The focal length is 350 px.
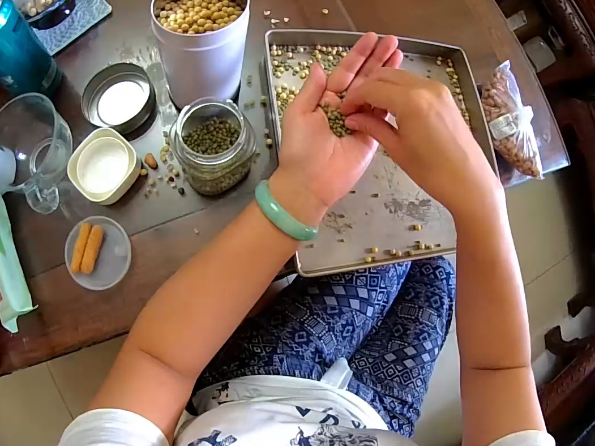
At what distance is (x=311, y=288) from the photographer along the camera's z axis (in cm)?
51.0

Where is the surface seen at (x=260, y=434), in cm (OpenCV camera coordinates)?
(-3.0, 16.8, 23.8)

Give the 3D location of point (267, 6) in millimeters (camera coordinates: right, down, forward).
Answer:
(-40, -295, 402)

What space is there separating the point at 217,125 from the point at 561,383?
121.6 centimetres

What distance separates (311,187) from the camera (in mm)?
284

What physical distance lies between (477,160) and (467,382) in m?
0.25

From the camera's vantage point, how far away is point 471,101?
0.43 metres

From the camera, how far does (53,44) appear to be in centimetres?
33.0

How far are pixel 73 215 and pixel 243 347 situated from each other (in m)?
0.31

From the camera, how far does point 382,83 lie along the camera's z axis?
0.24 metres

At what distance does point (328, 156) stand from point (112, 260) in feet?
0.79

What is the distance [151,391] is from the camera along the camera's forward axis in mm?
252

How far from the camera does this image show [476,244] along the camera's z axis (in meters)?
0.26

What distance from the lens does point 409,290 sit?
21.35 inches

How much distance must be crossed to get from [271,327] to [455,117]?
0.38 m

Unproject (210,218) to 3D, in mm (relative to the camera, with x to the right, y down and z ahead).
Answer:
(-93, -6, 364)

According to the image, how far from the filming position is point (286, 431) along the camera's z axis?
25.7 centimetres
